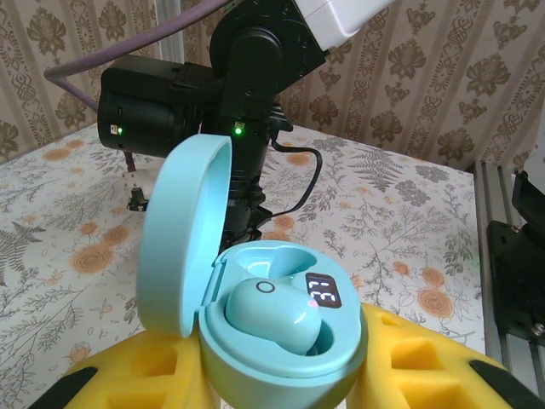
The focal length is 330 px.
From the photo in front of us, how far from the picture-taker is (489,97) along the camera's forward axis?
23.49 inches

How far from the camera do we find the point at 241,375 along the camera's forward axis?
0.061 m

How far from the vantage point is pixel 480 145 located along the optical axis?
2.118ft

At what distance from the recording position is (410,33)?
0.594m

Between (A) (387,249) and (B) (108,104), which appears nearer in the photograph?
(B) (108,104)

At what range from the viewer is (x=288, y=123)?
0.858 feet

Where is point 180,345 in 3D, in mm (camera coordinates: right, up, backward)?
(-19, -29, -67)

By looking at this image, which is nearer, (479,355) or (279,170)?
(479,355)

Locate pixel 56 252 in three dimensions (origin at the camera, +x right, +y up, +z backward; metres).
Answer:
(-0.259, -0.056, -0.388)

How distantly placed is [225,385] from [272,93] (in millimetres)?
185

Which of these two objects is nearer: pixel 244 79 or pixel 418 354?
pixel 418 354

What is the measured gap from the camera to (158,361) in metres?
0.068

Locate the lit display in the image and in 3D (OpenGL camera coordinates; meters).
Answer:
(324, 292), at (0.013, -0.023, -0.086)

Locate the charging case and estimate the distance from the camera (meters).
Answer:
(281, 369), 0.061 meters

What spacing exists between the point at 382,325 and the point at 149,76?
22.3 cm

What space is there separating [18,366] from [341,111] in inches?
26.38

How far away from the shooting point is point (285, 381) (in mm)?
60

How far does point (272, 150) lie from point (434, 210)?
0.297 metres

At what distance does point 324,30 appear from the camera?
205 millimetres
